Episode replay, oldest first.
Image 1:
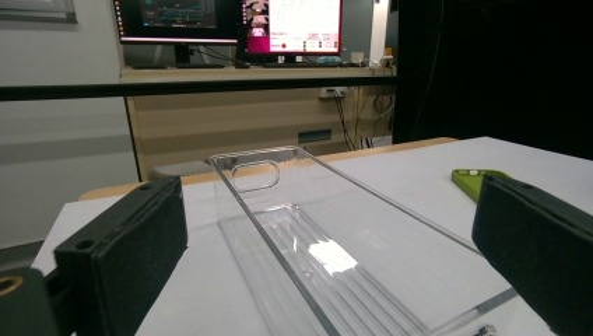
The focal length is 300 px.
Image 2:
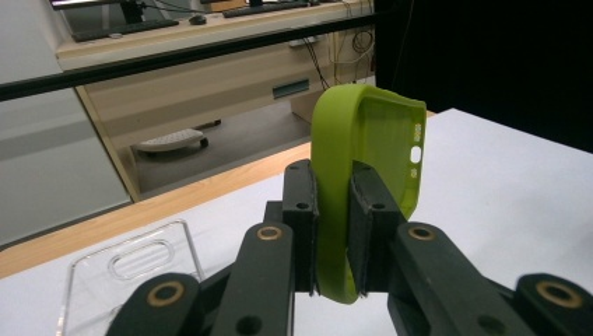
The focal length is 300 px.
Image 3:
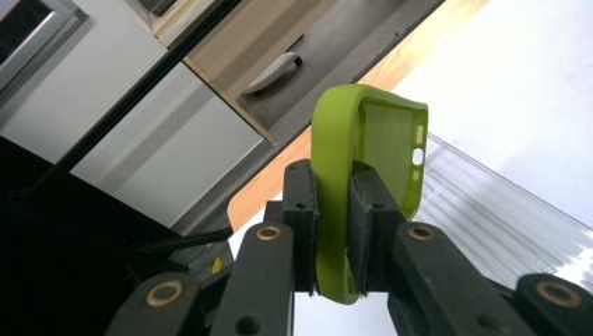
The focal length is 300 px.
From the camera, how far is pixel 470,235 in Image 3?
0.26 meters.

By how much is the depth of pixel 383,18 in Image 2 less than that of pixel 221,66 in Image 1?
0.33 meters.

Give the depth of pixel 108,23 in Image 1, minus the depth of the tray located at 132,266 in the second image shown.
0.78 meters.

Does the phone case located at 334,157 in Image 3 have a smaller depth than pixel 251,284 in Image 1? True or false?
True.

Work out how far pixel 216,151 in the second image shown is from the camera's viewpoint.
1.90 meters.

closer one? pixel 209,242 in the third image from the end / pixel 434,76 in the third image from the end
Pixel 209,242 in the third image from the end.

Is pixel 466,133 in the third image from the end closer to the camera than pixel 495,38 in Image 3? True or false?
False.

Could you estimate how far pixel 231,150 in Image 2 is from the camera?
1.90 meters.

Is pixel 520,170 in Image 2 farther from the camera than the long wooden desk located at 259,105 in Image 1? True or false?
False.

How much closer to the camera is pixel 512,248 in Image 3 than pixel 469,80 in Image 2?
1.09 meters.

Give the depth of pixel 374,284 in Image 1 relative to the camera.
0.24 meters.

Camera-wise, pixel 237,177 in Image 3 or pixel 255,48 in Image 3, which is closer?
Pixel 255,48 in Image 3.

